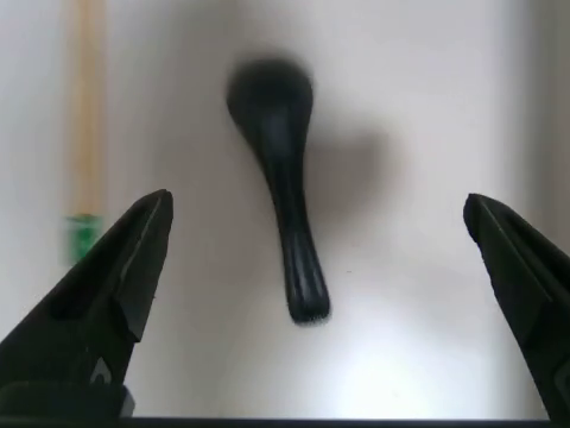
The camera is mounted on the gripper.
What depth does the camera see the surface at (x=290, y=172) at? 21.6 centimeters
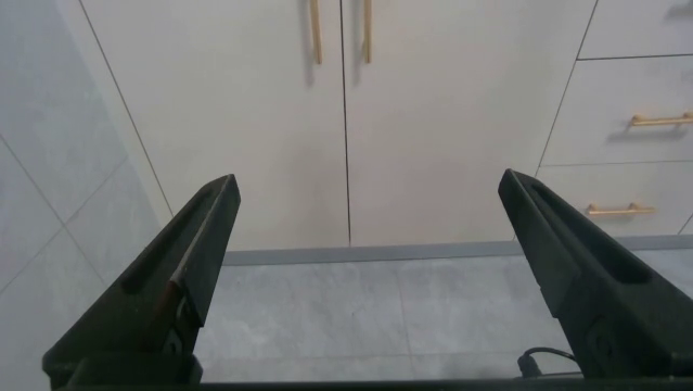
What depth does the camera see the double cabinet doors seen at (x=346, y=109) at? 66.8 centimeters
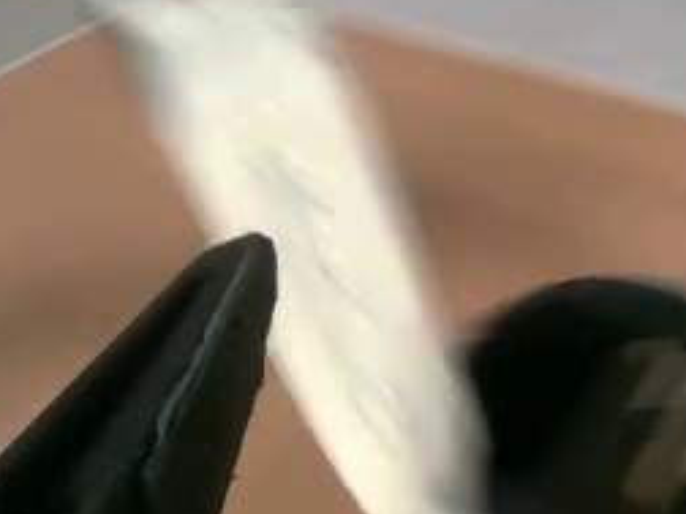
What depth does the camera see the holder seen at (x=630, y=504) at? 31.3 centimeters
